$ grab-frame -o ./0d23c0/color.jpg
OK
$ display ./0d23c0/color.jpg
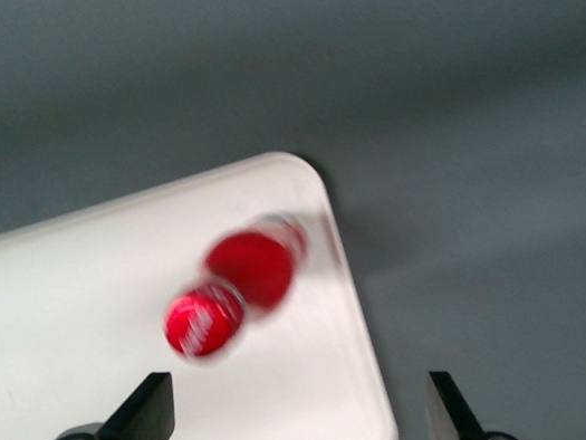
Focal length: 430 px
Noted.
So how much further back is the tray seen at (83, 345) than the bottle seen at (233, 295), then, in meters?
0.163
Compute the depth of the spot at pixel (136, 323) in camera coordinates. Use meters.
0.356
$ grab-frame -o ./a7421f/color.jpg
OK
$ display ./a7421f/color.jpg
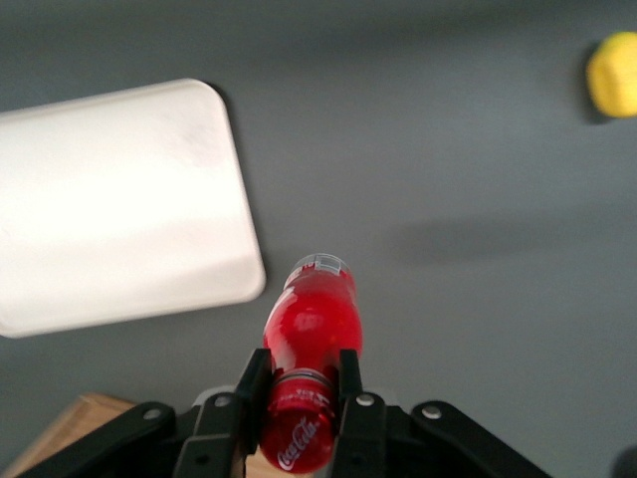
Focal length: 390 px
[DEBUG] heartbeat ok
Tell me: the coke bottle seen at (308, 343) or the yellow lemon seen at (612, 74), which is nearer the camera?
coke bottle
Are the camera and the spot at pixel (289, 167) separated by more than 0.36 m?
yep
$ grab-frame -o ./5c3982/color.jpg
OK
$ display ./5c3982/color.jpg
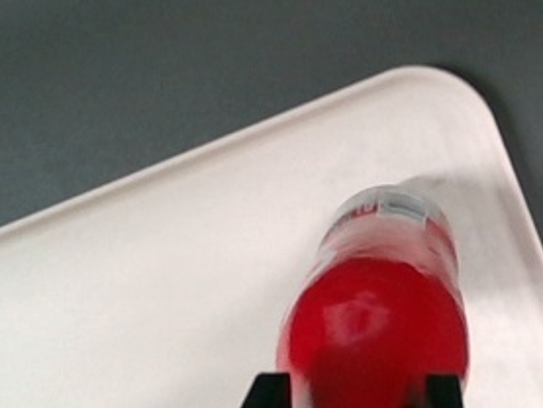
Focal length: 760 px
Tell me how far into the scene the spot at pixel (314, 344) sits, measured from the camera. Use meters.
0.174
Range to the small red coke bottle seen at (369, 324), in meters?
0.174
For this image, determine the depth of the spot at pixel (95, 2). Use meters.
0.342
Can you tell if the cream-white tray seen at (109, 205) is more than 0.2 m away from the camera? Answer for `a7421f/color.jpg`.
yep
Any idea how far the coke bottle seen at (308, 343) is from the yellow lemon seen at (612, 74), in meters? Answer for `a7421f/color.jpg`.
0.423
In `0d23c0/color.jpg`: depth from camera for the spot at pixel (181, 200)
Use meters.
0.342
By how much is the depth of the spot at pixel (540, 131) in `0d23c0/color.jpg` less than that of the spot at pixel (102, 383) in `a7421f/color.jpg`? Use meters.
0.228
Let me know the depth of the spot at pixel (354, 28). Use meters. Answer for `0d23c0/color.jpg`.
0.318
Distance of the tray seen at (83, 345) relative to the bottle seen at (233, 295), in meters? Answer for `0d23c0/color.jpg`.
0.229
